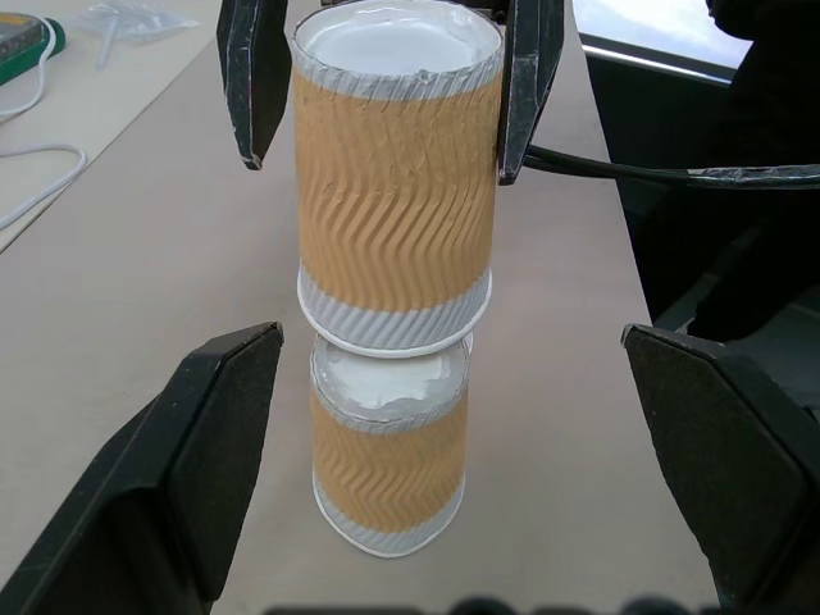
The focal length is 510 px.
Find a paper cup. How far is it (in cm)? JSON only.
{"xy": [397, 77], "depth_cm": 10.1}
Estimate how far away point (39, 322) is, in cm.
26.8
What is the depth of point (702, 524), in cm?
7.6
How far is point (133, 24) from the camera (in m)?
0.537
